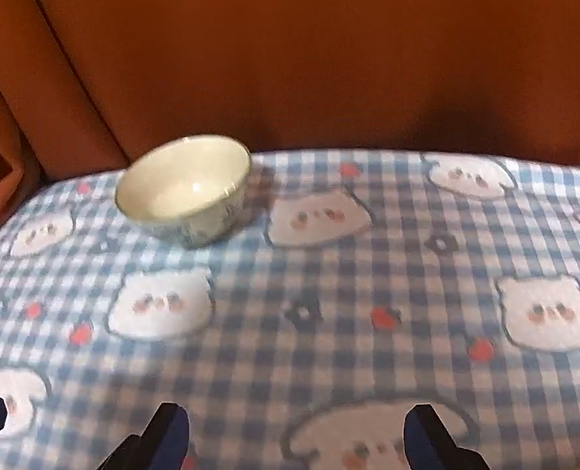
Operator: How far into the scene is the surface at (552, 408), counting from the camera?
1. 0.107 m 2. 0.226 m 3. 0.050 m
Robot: 2
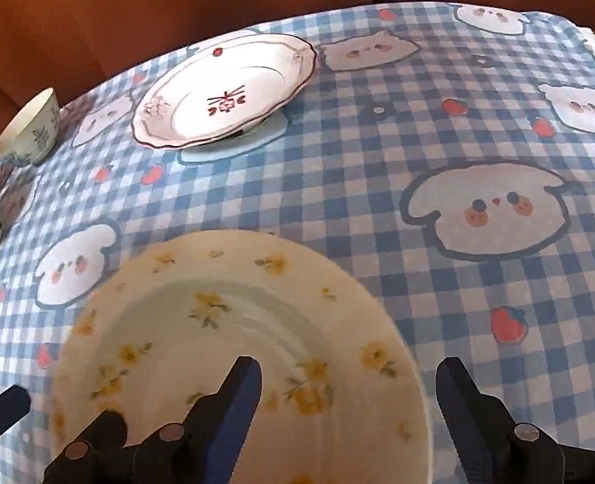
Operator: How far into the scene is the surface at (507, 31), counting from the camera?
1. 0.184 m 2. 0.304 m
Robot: 2
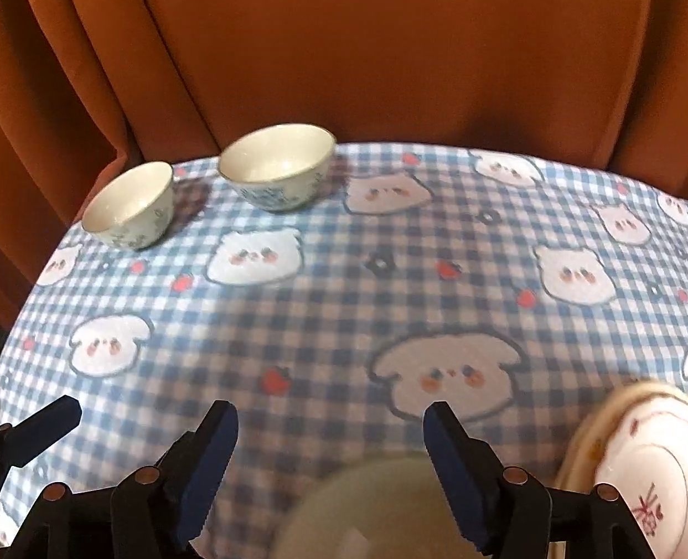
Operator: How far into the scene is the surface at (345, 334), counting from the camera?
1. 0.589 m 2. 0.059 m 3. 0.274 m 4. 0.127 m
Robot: 3
